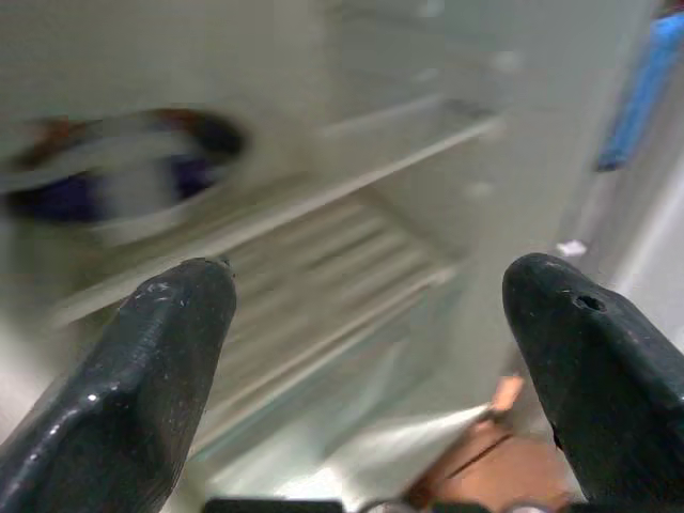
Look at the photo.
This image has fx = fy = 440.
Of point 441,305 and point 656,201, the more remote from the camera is point 441,305.
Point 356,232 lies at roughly 51.6 cm from the camera.
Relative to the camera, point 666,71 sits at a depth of 29.5 cm.
